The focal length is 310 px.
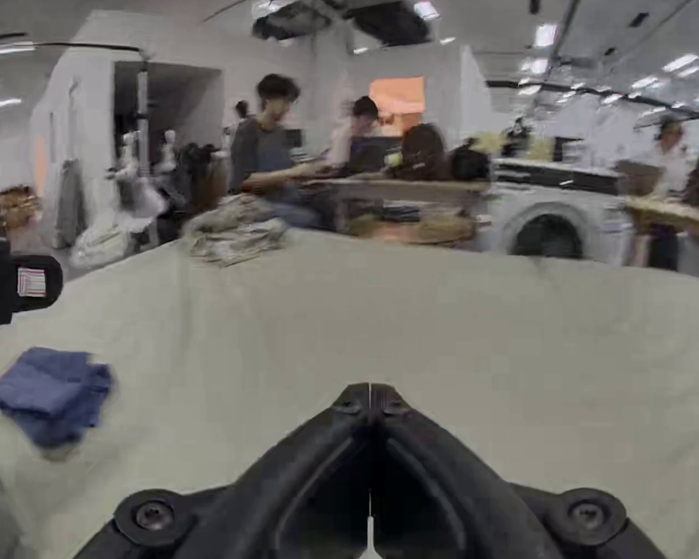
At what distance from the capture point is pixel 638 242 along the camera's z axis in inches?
38.46

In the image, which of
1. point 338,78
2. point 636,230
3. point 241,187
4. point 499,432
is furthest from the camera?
point 338,78

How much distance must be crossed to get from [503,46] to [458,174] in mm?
6905

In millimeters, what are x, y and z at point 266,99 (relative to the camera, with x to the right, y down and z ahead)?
(-478, -989, 1518)

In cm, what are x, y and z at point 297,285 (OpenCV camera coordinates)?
(-12.2, 1.5, 73.6)

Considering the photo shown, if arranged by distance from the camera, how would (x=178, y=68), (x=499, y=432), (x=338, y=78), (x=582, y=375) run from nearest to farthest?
1. (x=499, y=432)
2. (x=582, y=375)
3. (x=178, y=68)
4. (x=338, y=78)

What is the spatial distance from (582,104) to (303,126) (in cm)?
650.6

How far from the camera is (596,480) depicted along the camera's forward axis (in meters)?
0.22

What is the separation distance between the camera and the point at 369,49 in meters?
5.31

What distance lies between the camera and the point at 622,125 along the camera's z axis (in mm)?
4852

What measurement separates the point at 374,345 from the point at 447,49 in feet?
21.25

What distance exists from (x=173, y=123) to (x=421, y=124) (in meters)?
5.33

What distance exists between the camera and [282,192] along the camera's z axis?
5.756 feet

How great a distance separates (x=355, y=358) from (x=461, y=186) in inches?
41.74

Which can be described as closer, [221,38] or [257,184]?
[257,184]

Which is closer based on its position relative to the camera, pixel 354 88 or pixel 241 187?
pixel 241 187

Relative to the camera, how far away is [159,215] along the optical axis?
2.62 metres

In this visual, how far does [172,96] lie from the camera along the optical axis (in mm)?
4455

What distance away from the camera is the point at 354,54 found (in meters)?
5.43

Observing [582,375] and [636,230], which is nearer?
[582,375]

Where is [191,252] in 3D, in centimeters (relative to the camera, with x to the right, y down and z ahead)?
(-50.7, -7.9, 92.5)

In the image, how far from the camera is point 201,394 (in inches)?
15.51

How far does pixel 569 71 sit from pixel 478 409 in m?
8.38
